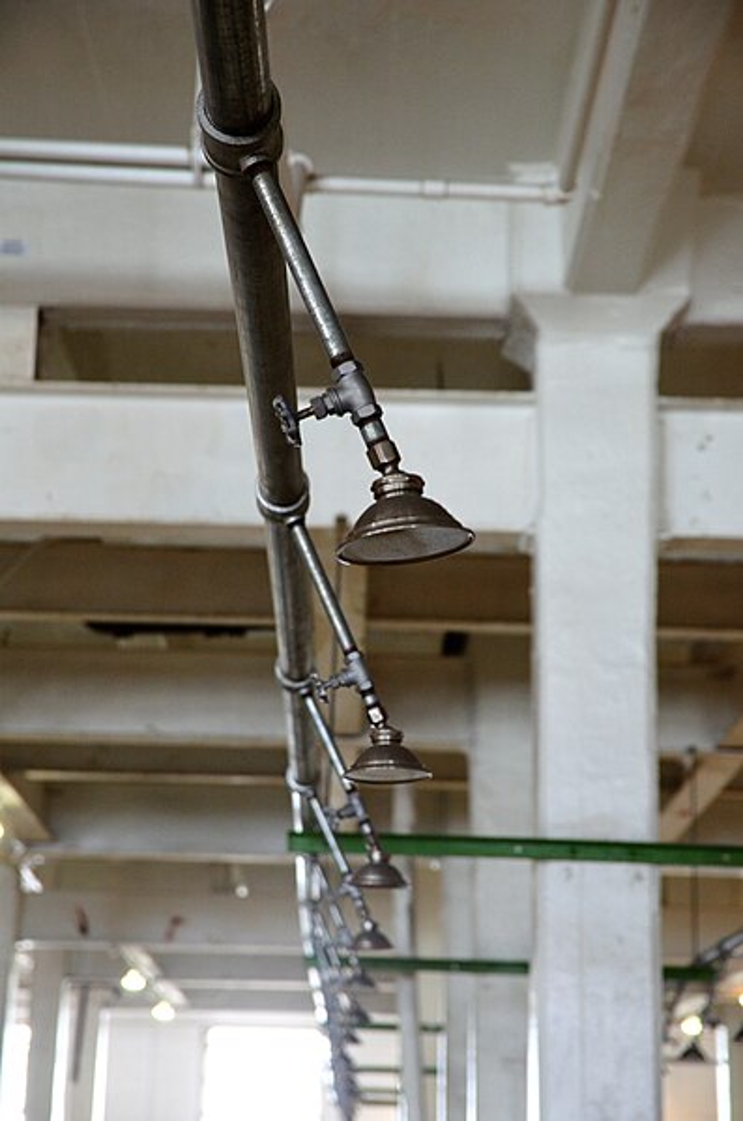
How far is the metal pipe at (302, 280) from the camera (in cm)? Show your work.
Edges: (260, 170), (343, 363)
Actual span ≈ 37.7 cm
Span in pixels = sqrt((343 - 260)^2 + (363 - 170)^2) = 210 px
Focal length ≈ 1780 px
Depth = focal length * actual span / span in pixels = 1780 * 37.7 / 210 = 319.6 cm
